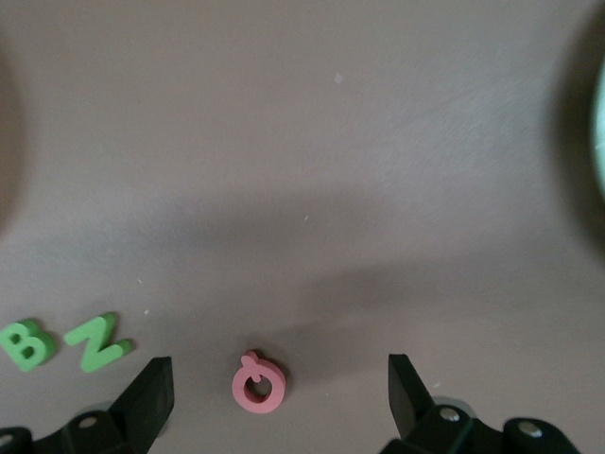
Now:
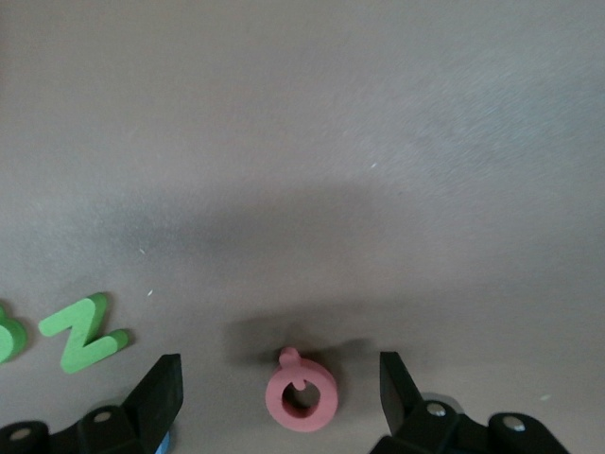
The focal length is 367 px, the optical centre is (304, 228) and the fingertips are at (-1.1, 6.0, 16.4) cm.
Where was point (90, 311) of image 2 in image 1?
[102, 326]
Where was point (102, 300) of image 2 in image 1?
[111, 318]
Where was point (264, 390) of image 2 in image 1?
[231, 382]
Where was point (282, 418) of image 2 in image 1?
[245, 404]
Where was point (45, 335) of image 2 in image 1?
[69, 344]
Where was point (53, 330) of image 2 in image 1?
[74, 340]
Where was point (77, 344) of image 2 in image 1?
[93, 351]
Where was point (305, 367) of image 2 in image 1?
[260, 365]
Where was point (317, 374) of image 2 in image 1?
[269, 370]
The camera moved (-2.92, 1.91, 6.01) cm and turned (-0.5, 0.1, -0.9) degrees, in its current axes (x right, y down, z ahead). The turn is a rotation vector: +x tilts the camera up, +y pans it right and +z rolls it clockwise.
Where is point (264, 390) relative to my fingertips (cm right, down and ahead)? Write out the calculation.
Match in image 1: (231, 382)
Lens distortion: small
Without the rotation = (231, 382) rotated by (0.5, -0.1, 0.9) degrees = (228, 377)
Parallax in x = 228 − 264 = -36 px
Pixels from centre = 228 − 304 = -76 px
Depth = (focal length × move right − pixels from centre × move ahead) / parallax = (367 × (-2.92) − (-76) × 6.01) / (-36) = (-1071.64 − (-456.76)) / (-36) = -614.88 / (-36) = 17.1 cm
Right of the camera = (x − centre x) × depth / focal length = (264 − 304) × 17.1 / 367 = -1.9 cm
Down from the camera = (y − centre y) × depth / focal length = (390 − 228) × 17.1 / 367 = 7.5 cm
Offset = (right, down, depth) − fingertips = (-1.9, 7.5, 17.1) − (-1.1, 6.0, 16.4) = (-0.8, 1.5, 0.7) cm
Between the fingers? maybe
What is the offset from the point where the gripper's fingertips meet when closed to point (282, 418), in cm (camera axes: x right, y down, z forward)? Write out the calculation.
Match in image 1: (245, 404)
Lens distortion: small
Without the rotation = (245, 404) rotated by (0.5, -0.1, 0.9) degrees = (242, 399)
Parallax in x = 242 − 282 = -40 px
Pixels from centre = 242 − 304 = -62 px
Depth = (focal length × move right − pixels from centre × move ahead) / parallax = (367 × (-2.92) − (-62) × 6.01) / (-40) = (-1071.64 − (-372.62)) / (-40) = -699.02 / (-40) = 17.5 cm
Right of the camera = (x − centre x) × depth / focal length = (282 − 304) × 17.5 / 367 = -1.0 cm
Down from the camera = (y − centre y) × depth / focal length = (418 − 228) × 17.5 / 367 = 9.1 cm
Offset = (right, down, depth) − fingertips = (-1.0, 9.1, 17.5) − (-1.1, 6.0, 16.4) = (0.1, 3.1, 1.1) cm
Between the fingers? no
